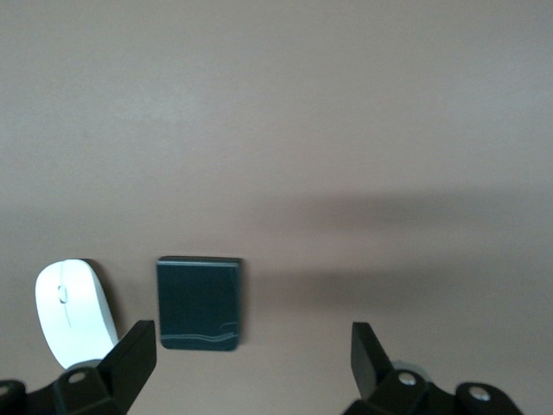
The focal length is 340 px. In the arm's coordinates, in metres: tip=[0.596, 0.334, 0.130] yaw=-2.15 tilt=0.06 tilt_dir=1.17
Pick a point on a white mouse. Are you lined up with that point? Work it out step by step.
White mouse: pixel (75, 319)
Spot straight below the gripper: (273, 256)
Gap right in the image ≈ -0.176 m
Gap up in the image ≈ -0.053 m
Image right, in the arm's axes = (cos(yaw), sin(yaw)) = (cos(-2.15), sin(-2.15)) = (-0.547, -0.837)
Image up, in the arm's axes = (-sin(yaw), cos(yaw)) = (0.837, -0.547)
Move = gap right · image right + gap up · image up = -0.176 · (-0.547, -0.837) + (-0.053) · (0.837, -0.547) = (0.052, 0.176) m
Goal = tip + move = (0.596, 0.334) + (0.052, 0.176) = (0.648, 0.510) m
Distance to move = √(0.052² + 0.176²) = 0.184 m
Lined up (within 0.02 m)? 0.184 ≥ 0.02, so no
